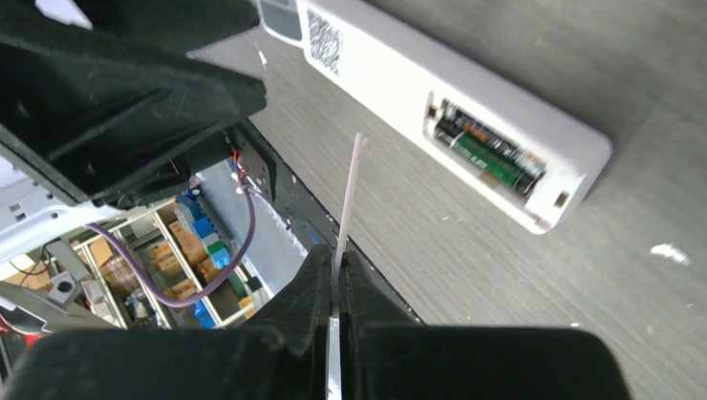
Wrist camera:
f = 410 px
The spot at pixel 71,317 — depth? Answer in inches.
Approximately 30.3 inches.
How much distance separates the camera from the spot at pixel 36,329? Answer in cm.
Approximately 65.3 centimeters.
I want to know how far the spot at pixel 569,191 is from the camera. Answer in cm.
Approximately 13.1 centimeters.
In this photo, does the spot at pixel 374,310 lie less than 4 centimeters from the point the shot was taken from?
No.
